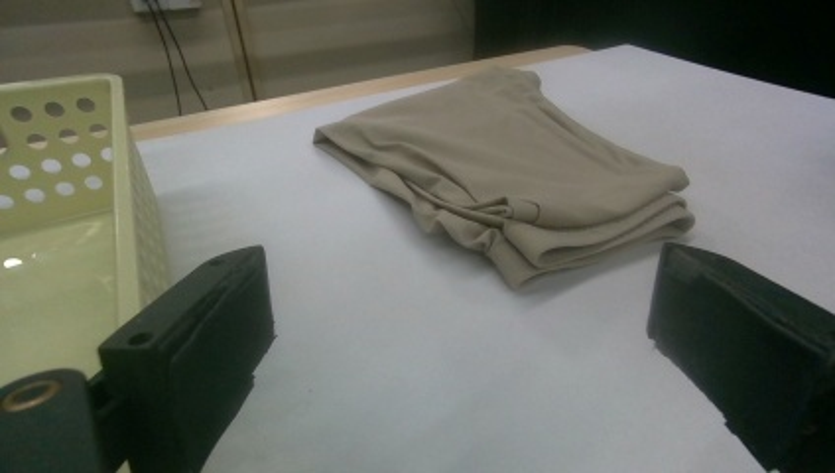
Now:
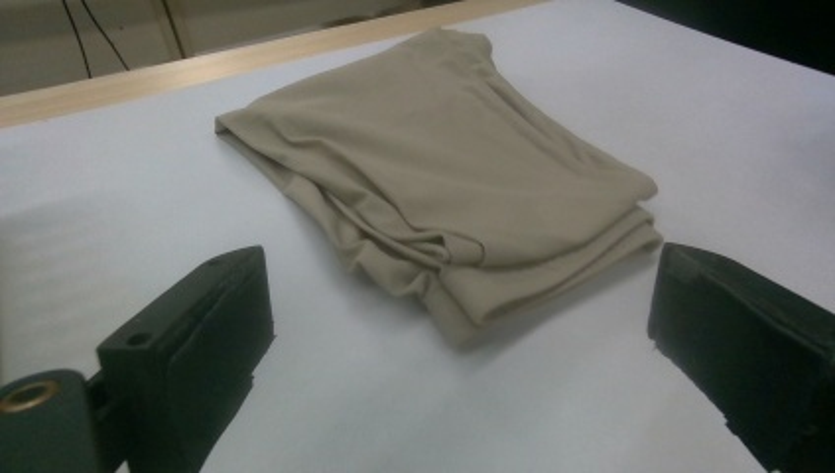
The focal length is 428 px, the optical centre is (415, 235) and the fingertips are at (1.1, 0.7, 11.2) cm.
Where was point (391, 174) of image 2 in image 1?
[459, 166]
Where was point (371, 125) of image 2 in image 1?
[441, 134]
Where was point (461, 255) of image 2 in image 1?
[521, 212]
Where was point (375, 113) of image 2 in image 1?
[443, 126]
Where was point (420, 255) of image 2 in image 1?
[487, 215]
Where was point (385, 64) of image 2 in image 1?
[451, 92]
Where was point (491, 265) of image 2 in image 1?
[544, 224]
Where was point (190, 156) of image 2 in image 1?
[293, 158]
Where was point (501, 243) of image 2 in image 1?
[553, 206]
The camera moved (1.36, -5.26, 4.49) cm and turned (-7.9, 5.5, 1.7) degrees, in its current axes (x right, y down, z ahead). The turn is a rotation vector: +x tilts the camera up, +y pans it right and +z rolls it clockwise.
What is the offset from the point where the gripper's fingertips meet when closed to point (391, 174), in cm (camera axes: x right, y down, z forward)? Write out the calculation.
Match in image 1: (459, 166)
Lens distortion: small
Corrected for the turn = (459, 166) rotated by (7.9, -5.5, -1.7) degrees = (415, 103)
Shift in y = 103 - 174 = -71 px
Pixels from centre = 103 - 235 = -132 px
Depth = (focal length * move down - pixels from centre * move ahead) / shift = (428 * (-5.26) - (-132) * 4.49) / (-71) = (-2251.28 - (-592.68)) / (-71) = -1658.6 / (-71) = 23.4 cm
Right of the camera = (x - centre x) * depth / focal length = (391 - 415) * 23.4 / 428 = -1.3 cm
Down from the camera = (y - centre y) * depth / focal length = (174 - 235) * 23.4 / 428 = -3.3 cm
From the fingertips = (right, down, depth) - fingertips = (-1.3, -3.3, 23.4) - (1.1, 0.7, 11.2) = (-2.4, -4.0, 12.2) cm
Between the fingers? no
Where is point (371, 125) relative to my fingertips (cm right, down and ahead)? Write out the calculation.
Match in image 1: (441, 134)
Lens distortion: small
Corrected for the turn = (441, 134) rotated by (7.9, -5.5, -1.7) degrees = (396, 69)
Shift in y = 69 - 125 = -56 px
Pixels from centre = 69 - 235 = -166 px
Depth = (focal length * move down - pixels from centre * move ahead) / shift = (428 * (-5.26) - (-166) * 4.49) / (-56) = (-2251.28 - (-745.34)) / (-56) = -1505.94 / (-56) = 26.9 cm
Right of the camera = (x - centre x) * depth / focal length = (371 - 415) * 26.9 / 428 = -2.8 cm
Down from the camera = (y - centre y) * depth / focal length = (125 - 235) * 26.9 / 428 = -6.9 cm
From the fingertips = (right, down, depth) - fingertips = (-2.8, -6.9, 26.9) - (1.1, 0.7, 11.2) = (-3.9, -7.6, 15.7) cm
Between the fingers? no
